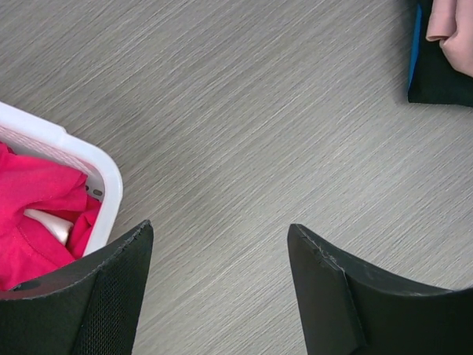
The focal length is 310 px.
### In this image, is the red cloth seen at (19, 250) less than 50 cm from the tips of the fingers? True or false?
True

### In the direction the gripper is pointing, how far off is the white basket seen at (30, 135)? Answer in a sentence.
The forward offset of the white basket seen at (30, 135) from the gripper's fingertips along the gripper's axis is 106 mm.

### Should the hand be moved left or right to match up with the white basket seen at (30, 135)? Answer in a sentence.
To grasp the white basket seen at (30, 135), the jaws have to slide left.

